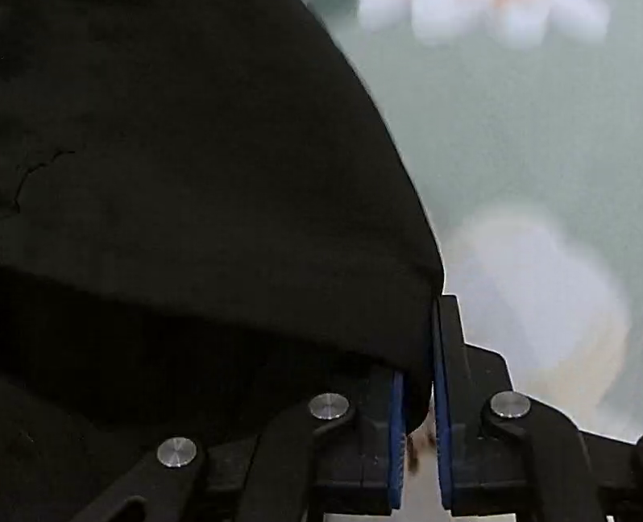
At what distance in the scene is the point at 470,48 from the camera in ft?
0.866

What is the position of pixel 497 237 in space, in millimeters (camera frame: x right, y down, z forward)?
(78, -10, 211)

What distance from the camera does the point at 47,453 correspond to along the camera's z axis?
15.4 cm

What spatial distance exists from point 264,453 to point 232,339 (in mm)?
77

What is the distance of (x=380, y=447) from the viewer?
0.076 m

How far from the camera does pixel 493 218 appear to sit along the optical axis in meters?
0.214

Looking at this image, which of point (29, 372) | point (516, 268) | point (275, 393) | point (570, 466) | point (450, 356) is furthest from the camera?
point (516, 268)

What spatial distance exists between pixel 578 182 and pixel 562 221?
0.98 inches

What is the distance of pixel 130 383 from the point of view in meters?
0.159

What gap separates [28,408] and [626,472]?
0.188 meters

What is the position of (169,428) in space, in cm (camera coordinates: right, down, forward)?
(-5.1, 5.5, 15.0)

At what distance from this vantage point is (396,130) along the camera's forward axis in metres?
0.246

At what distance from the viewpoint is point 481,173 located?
0.226m

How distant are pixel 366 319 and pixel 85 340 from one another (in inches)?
4.55

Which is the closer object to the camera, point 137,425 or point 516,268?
point 137,425

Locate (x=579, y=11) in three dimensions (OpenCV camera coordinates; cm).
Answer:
(16.8, -16.4, 26.6)

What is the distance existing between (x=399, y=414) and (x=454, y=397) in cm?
1.0

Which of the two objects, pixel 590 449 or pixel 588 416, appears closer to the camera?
pixel 590 449

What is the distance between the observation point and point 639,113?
223 millimetres

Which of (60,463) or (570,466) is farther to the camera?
(60,463)

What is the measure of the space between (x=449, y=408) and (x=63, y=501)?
5.88 inches

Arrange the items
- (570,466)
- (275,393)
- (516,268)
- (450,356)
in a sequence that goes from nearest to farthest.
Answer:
(570,466)
(450,356)
(275,393)
(516,268)

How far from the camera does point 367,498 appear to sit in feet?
0.226
